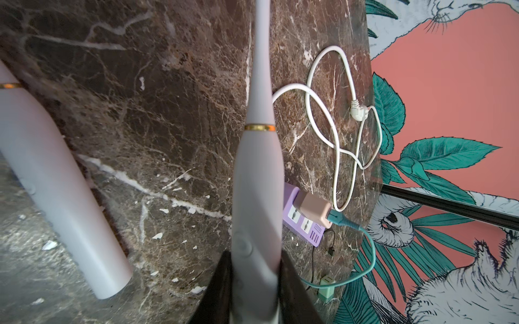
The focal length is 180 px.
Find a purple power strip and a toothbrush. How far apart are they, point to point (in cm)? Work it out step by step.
Purple power strip: at (310, 231), depth: about 31.7 cm
Toothbrush: at (258, 182), depth: about 7.3 cm
Gap in the image plane: about 14.7 cm
Depth gap = 31.7 - 7.3 = 24.4 cm
Distance = sqrt(gap in the image plane^2 + depth gap^2) = sqrt(14.7^2 + 24.4^2) = 28.5 cm
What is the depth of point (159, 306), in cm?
18.2
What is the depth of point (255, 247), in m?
0.073
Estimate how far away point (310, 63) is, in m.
0.288
